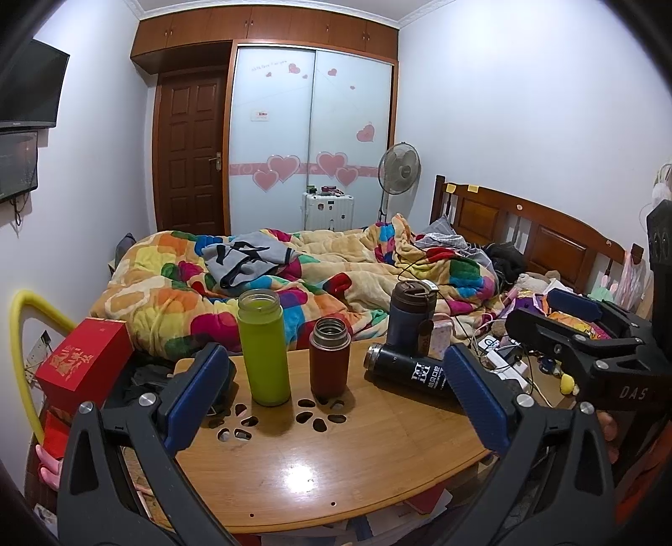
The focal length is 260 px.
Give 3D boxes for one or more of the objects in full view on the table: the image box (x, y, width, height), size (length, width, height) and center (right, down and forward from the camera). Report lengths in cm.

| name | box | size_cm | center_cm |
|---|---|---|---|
| dark red bottle | [310, 318, 41, 81] | [5.4, 4.0, 12.5] | [-1.1, 13.8, 37.4] |

